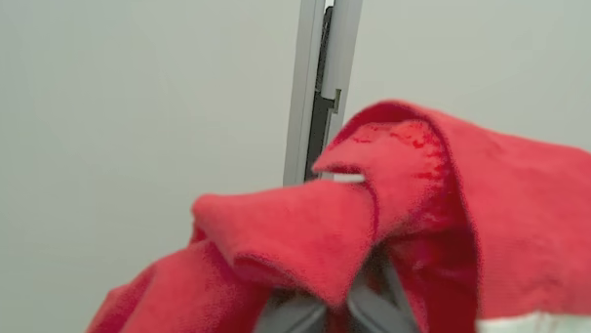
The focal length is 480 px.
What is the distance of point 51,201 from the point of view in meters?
0.64

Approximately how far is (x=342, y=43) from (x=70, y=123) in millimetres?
356

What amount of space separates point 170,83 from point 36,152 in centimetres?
18.5

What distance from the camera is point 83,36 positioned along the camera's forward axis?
0.59 meters

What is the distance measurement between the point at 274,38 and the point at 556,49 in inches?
16.42

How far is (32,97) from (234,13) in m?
0.26

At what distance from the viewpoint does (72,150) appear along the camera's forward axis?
2.060 feet

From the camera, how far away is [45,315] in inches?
27.42

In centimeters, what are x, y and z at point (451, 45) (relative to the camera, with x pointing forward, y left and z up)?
(66.3, -21.7, 16.9)

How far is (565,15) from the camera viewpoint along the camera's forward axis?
0.67 m

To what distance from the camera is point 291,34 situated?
62.7cm

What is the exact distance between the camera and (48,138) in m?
0.62

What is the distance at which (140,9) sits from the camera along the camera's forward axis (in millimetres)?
588

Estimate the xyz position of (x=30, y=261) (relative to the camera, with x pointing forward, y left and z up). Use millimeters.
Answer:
(665, 357, -129)

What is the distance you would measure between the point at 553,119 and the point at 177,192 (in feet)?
1.92

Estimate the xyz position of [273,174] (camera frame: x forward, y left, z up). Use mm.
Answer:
(685, 30, -12)

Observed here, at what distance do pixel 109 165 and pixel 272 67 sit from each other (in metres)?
0.24

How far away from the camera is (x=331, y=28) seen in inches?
25.13
